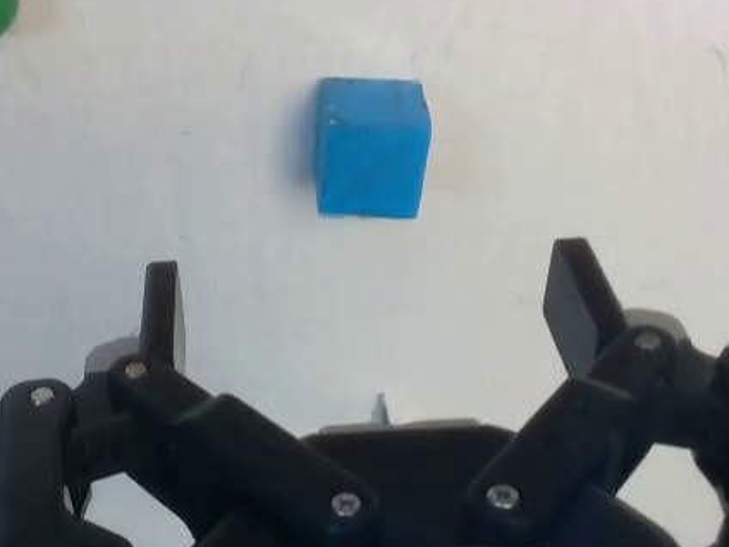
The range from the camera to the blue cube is 48 cm.
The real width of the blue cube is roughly 5 cm.
